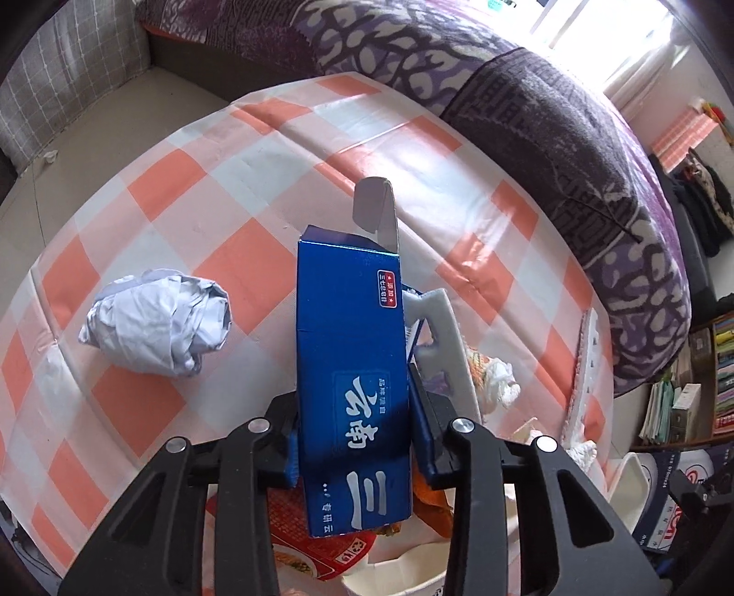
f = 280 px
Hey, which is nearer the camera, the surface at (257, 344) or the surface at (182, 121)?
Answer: The surface at (257, 344)
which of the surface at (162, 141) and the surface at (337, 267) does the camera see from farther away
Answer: The surface at (162, 141)
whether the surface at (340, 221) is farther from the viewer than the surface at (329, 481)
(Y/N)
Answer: Y
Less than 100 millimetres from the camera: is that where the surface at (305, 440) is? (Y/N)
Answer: Y
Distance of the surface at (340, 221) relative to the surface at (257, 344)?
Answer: Roughly 95 millimetres
